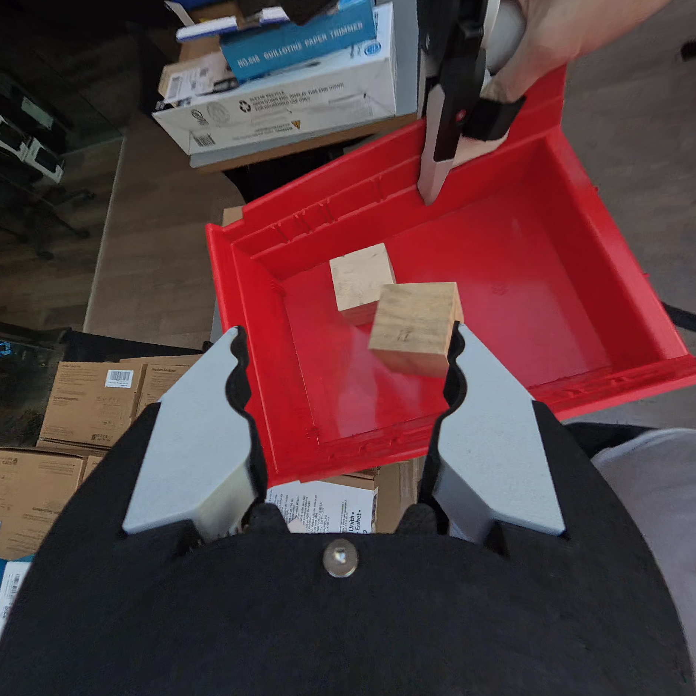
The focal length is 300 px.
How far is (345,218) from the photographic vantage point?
0.271 m

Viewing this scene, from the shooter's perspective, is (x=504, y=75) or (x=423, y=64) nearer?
(x=504, y=75)

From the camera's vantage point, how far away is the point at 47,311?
2328mm

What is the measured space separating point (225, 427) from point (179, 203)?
106.43 inches

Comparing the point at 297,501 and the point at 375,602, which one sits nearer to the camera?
the point at 375,602

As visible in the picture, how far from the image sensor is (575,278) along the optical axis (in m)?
0.250

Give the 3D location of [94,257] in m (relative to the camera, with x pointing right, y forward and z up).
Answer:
(-1.968, 2.330, 0.701)

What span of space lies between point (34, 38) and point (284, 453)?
5479 millimetres

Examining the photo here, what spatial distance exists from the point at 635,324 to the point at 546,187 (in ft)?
0.433

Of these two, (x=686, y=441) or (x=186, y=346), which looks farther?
(x=186, y=346)

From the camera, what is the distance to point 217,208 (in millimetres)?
2109

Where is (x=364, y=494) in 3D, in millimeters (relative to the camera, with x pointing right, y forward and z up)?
(16, 301, -147)

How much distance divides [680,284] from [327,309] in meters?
1.790

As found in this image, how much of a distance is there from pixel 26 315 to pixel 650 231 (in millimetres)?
4088

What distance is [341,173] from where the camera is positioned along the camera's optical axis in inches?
9.23

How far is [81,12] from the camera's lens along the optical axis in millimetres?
2892

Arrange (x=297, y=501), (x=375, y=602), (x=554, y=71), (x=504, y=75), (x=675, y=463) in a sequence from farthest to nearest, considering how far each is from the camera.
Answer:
(x=675, y=463)
(x=297, y=501)
(x=554, y=71)
(x=504, y=75)
(x=375, y=602)

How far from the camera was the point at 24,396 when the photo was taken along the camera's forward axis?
2099mm

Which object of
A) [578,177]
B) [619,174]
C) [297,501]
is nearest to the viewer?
[578,177]

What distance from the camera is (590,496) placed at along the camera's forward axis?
0.062 m

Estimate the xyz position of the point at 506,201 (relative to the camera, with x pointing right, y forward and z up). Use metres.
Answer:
(0.150, 0.283, 0.139)

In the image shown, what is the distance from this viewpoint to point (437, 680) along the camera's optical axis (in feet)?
0.125

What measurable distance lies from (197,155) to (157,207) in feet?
5.643
